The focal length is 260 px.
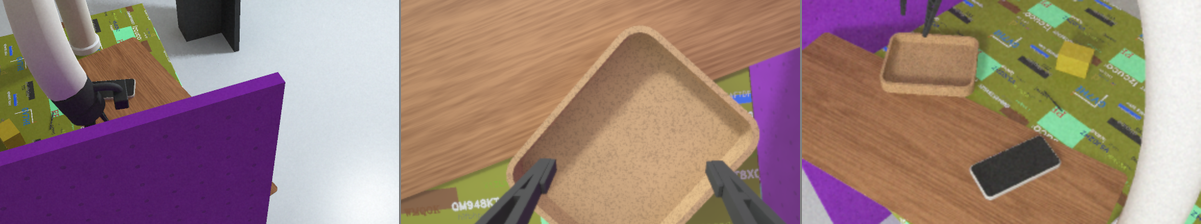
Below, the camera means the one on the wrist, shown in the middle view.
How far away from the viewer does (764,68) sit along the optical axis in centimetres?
41.9

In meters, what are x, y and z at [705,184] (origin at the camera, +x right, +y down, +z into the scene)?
(0.088, 0.060, 0.211)

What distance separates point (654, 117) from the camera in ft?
0.721

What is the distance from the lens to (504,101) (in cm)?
23.7

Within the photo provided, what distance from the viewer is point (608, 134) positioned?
22.7cm

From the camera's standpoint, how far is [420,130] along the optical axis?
0.819 feet

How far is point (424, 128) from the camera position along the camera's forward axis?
0.817ft

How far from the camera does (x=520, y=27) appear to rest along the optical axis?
0.225 metres

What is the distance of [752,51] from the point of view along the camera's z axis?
20.5 cm

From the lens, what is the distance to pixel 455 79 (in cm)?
23.9

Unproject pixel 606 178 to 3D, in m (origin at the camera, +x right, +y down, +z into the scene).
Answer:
(0.007, 0.058, 0.232)

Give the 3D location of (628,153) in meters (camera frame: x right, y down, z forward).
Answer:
(0.026, 0.036, 0.227)
